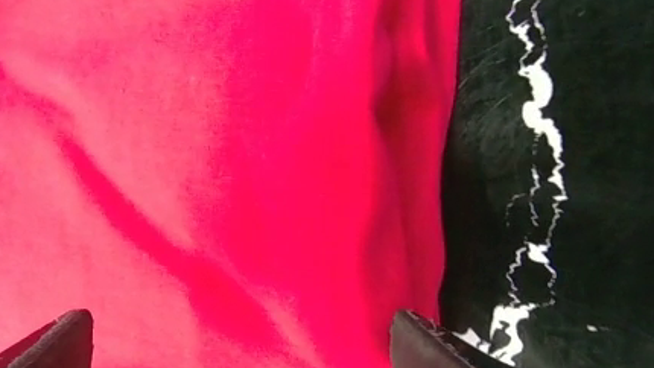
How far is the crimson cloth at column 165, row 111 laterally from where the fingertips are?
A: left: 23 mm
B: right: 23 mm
A
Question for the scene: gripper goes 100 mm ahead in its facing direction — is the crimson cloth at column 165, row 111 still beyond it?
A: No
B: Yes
A
